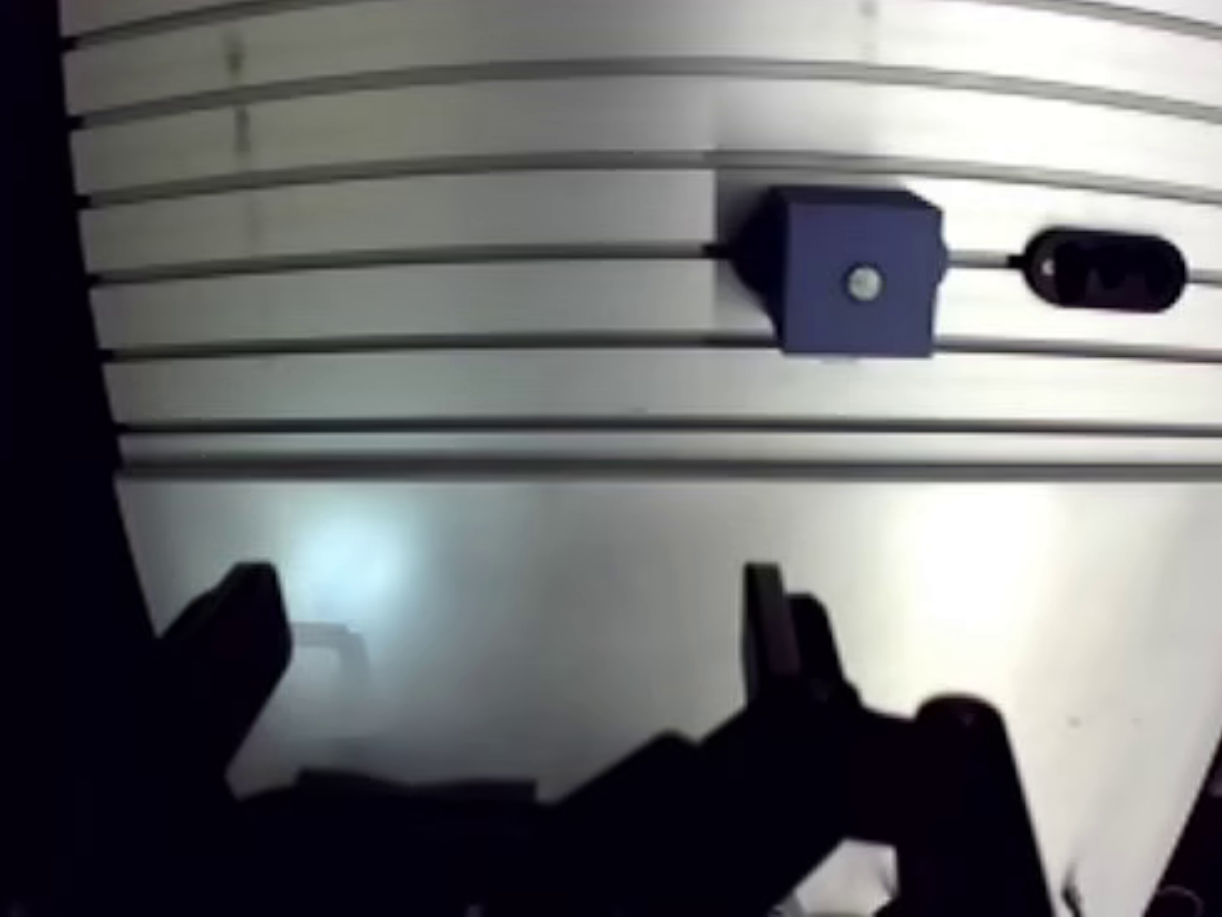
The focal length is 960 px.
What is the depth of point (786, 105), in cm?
47.0
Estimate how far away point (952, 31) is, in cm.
45.1
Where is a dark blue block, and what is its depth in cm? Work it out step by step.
Location: (840, 257)
Opposite edges: (837, 354), (841, 190)
Size in pixels = √((841 - 837)² + (354 - 190)²) = 164 px
Physical size ≈ 7.9 cm
Distance = focal length × physical size / size in pixels = 960 × 7.9 / 164 = 46.2 cm
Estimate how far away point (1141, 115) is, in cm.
46.6
